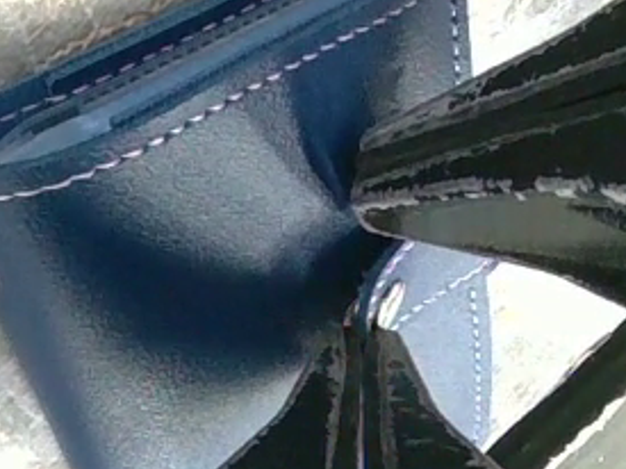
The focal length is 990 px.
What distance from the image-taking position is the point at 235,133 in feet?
0.406

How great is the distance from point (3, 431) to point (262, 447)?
0.063 metres

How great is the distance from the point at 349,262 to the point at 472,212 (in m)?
0.031

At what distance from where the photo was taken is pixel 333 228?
0.142 m

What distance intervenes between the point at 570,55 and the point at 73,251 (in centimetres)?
6.2

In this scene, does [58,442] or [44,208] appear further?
[58,442]

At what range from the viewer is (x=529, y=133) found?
4.22 inches

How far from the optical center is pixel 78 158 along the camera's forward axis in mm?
113

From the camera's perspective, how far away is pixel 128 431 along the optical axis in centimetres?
13.9

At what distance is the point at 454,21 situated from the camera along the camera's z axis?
0.141 meters

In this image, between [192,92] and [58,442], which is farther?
[58,442]

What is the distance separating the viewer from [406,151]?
0.126m

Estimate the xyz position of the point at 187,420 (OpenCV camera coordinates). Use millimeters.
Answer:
(-18, 27, 144)

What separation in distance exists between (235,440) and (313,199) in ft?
0.134

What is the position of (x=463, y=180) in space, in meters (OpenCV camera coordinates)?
(0.018, -0.006, 0.115)

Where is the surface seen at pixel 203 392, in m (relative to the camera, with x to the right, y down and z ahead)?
(-0.015, 0.023, 0.143)

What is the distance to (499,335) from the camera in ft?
0.719

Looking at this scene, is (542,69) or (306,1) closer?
(542,69)

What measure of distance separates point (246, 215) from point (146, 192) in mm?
16

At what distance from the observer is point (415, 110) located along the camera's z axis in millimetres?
126
